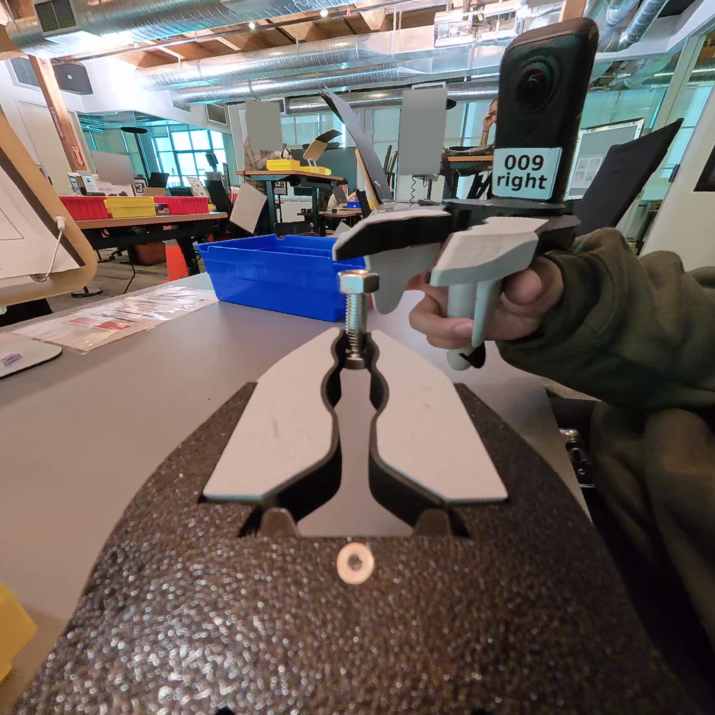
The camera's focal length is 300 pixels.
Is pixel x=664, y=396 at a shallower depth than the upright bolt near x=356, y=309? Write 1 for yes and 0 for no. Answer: 0
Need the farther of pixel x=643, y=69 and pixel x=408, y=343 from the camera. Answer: Pixel x=643, y=69 is further away.
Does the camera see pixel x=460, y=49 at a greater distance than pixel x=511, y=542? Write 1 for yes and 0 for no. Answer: 1
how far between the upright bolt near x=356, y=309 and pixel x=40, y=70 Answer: Somewhere around 7928 mm.
